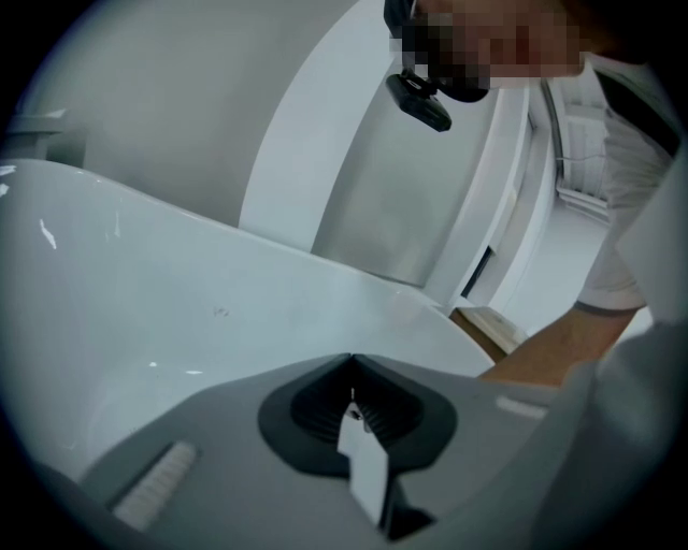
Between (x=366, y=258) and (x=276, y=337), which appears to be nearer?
(x=276, y=337)

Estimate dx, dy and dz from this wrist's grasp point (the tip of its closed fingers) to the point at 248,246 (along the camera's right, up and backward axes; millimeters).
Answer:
(-239, 119, -230)

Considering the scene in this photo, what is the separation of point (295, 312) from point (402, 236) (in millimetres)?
609

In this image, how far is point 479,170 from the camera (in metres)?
0.744

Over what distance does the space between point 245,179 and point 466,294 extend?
1.986m

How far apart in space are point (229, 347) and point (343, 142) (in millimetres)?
625

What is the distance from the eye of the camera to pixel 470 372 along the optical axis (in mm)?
309

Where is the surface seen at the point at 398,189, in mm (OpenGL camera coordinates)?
(216, 369, -636)

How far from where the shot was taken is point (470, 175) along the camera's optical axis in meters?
0.748

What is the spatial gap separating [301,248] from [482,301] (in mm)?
1788

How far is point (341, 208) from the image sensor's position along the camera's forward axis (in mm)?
592

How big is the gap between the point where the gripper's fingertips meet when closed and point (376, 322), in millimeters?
428

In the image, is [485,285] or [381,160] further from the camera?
[485,285]

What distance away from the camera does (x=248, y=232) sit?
361mm

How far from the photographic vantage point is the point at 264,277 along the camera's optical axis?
37.6 cm

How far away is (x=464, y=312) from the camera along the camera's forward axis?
1.584 ft

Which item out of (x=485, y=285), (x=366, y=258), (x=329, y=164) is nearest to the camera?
(x=329, y=164)

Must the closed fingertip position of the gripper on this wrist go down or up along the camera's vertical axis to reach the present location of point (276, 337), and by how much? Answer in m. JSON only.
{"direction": "down", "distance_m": 0.130}

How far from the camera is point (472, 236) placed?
0.801 metres

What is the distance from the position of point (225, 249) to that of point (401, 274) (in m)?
0.819

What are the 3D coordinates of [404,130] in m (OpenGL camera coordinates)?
(0.232, 0.595, -0.514)

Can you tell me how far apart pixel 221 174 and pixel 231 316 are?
432mm

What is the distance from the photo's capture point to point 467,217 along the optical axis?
82.8cm

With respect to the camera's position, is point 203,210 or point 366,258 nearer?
point 203,210

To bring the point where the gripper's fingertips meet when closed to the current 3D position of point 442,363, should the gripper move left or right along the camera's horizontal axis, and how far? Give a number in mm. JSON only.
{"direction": "right", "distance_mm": 259}

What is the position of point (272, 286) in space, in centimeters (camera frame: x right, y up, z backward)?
(-19.2, -2.9, -38.9)

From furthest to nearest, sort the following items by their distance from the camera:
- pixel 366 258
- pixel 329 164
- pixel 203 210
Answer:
pixel 366 258
pixel 203 210
pixel 329 164
